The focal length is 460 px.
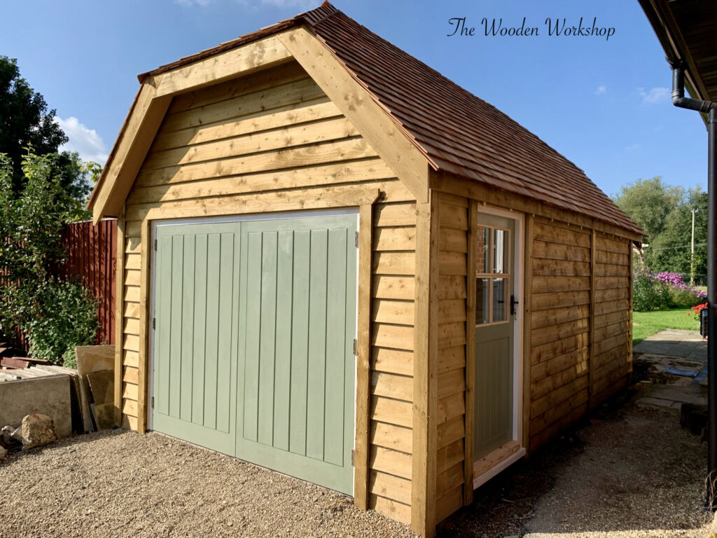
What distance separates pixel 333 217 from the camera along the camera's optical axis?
12.4 ft

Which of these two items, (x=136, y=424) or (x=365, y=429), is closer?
(x=365, y=429)

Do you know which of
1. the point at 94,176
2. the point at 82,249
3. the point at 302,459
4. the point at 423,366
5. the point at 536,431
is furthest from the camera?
the point at 94,176

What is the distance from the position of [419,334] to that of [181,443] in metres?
3.22

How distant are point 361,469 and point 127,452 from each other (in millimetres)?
2690

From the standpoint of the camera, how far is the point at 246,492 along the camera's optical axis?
147 inches

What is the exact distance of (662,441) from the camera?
5051 millimetres

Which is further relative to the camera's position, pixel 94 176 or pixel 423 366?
pixel 94 176

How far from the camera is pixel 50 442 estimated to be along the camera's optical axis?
495 cm

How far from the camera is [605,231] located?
650 centimetres

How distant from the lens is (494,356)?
419 centimetres

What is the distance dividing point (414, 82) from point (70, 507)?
4909mm

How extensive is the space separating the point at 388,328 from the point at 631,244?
653 centimetres

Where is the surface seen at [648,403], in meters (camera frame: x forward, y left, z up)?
(6.62, -4.21, -1.95)

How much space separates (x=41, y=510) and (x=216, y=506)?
52.7 inches

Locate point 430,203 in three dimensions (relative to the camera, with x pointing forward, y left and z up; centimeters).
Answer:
(313, -49, 45)

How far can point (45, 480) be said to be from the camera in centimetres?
400

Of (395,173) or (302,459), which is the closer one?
(395,173)

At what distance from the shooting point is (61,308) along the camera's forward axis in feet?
23.2

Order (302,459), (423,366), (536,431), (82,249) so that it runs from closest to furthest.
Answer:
(423,366) → (302,459) → (536,431) → (82,249)

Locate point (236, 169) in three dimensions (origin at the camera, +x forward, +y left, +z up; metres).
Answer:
(4.44, 1.19, 0.97)

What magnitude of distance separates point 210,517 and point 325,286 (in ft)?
6.31

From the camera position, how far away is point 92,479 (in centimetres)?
402
